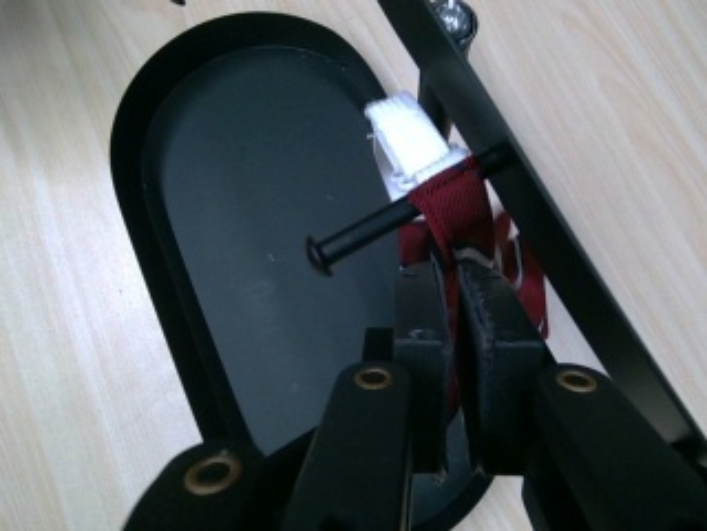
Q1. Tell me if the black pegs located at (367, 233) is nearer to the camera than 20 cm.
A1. Yep.

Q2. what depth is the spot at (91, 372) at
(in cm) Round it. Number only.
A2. 28

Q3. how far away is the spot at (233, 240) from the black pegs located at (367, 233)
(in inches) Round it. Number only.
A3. 8

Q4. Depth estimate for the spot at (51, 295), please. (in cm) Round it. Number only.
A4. 29

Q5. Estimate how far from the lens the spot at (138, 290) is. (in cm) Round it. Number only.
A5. 29

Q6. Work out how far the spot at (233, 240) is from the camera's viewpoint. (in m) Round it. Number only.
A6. 0.28

